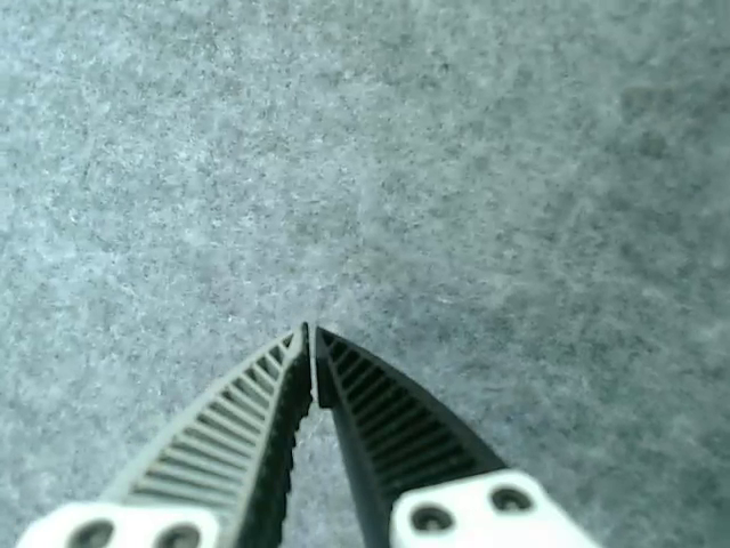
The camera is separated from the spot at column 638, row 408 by 143 millimetres.
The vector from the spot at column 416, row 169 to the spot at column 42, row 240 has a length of 115 millimetres.
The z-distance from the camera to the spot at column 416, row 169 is 143 millimetres.
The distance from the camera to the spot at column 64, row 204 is 157 millimetres.
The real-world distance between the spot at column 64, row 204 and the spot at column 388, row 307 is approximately 103 millimetres.
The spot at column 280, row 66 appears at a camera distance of 145 millimetres.
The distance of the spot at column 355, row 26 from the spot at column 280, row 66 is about 23 millimetres.
